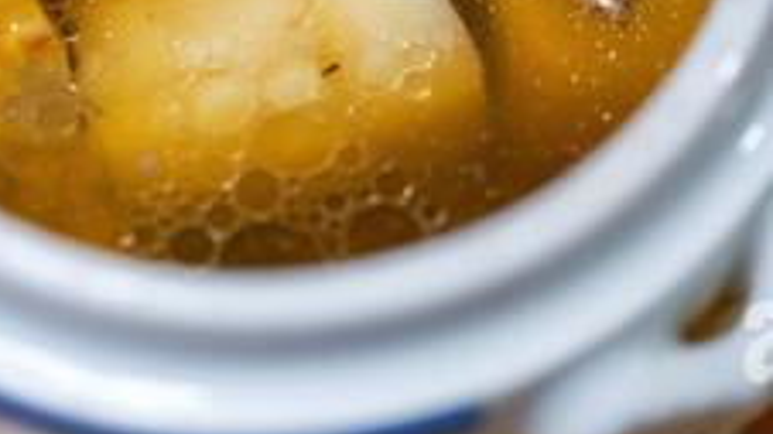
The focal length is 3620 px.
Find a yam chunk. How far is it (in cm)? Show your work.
Location: (271, 73)
Endpoints: (83, 73), (480, 70)
Size in the image = √((480 − 83)² + (73 − 70)²) = 397 px
True size ≈ 4.0 cm
Distance = focal length × true size / size in the image = 3620 × 4.0 / 397 = 36.5 cm
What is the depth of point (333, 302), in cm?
32.6
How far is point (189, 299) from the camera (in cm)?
32.6
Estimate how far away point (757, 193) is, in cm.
34.3
